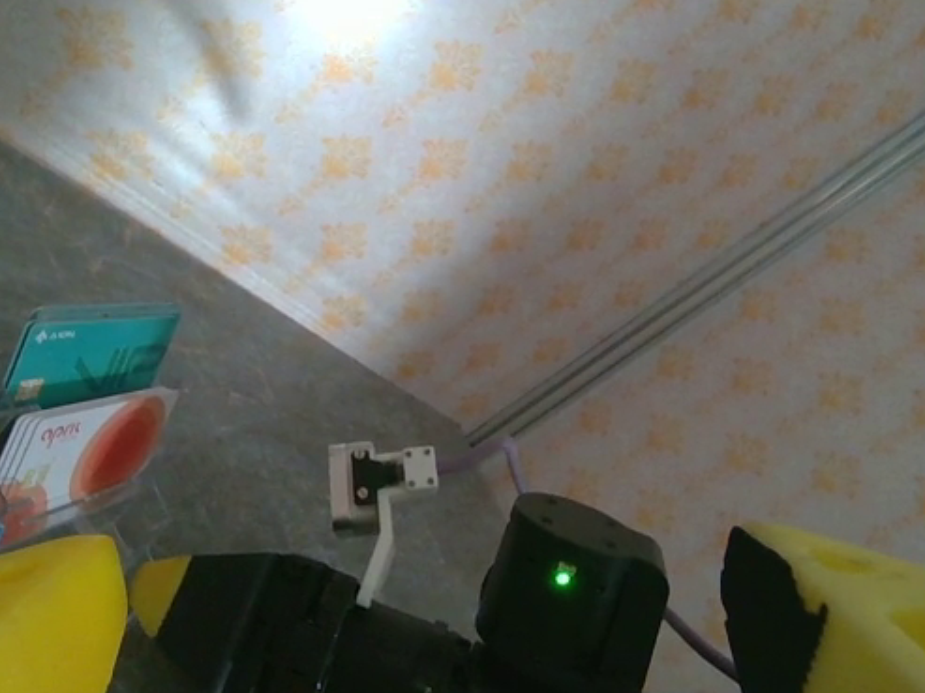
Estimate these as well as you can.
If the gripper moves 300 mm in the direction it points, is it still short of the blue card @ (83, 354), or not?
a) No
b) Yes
a
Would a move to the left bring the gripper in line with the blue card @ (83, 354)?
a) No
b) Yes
b
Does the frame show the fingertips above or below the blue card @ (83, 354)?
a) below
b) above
a
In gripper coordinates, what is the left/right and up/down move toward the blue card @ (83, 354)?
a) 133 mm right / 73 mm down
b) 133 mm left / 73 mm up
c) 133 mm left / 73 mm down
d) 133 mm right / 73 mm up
c
